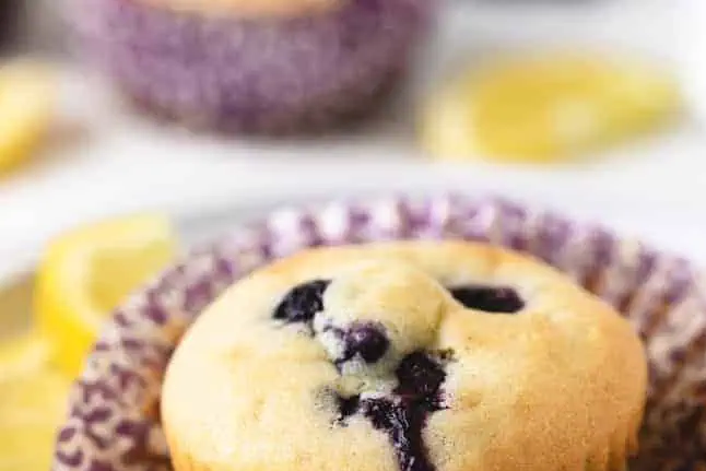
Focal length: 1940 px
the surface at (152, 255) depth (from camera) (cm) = 32
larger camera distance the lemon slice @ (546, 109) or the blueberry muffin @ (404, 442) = lemon slice
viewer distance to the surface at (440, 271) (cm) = 27
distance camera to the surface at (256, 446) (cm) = 24
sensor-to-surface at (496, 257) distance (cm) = 27
